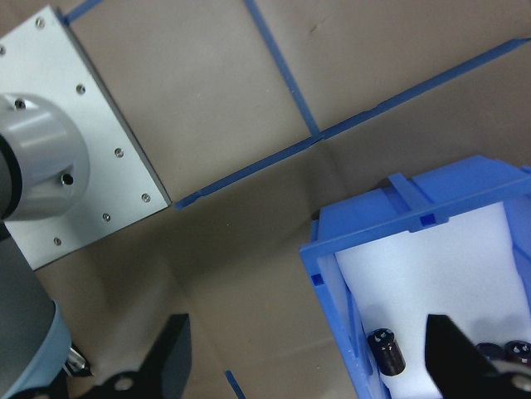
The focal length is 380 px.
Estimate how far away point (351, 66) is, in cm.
39.7
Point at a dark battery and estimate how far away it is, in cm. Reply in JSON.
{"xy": [386, 349], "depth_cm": 42.0}
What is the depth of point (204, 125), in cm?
43.4
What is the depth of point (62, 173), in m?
0.410
